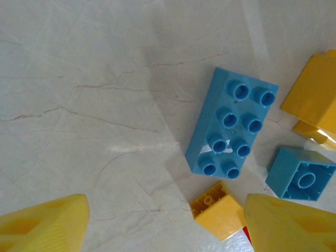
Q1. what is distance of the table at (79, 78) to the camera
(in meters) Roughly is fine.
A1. Roughly 0.11 meters

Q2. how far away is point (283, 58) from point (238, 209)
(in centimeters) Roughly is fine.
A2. Roughly 11 centimeters

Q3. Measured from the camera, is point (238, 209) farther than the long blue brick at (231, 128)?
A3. Yes

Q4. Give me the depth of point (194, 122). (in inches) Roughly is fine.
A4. Roughly 5 inches

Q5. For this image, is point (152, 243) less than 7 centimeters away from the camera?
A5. No

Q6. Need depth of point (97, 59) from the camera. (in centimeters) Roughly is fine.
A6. Roughly 11 centimeters

